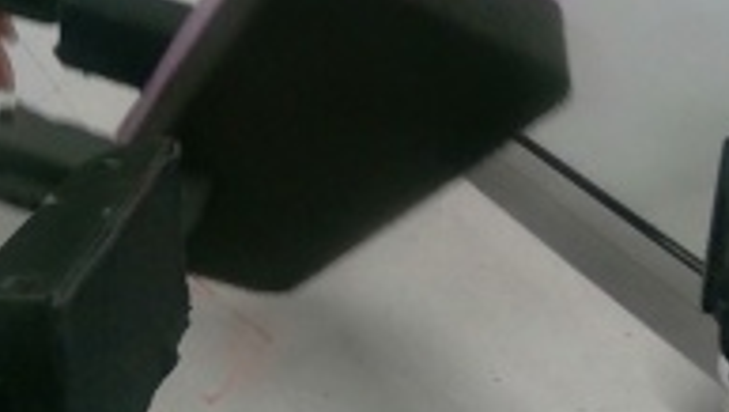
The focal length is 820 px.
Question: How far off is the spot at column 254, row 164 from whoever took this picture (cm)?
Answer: approximately 14.4 cm

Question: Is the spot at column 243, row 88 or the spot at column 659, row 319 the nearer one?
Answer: the spot at column 243, row 88

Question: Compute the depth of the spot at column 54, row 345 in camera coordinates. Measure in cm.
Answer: approximately 6.7 cm

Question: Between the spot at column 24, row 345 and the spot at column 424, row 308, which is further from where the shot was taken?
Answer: the spot at column 424, row 308

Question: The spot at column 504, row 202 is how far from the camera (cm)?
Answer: approximately 23.9 cm

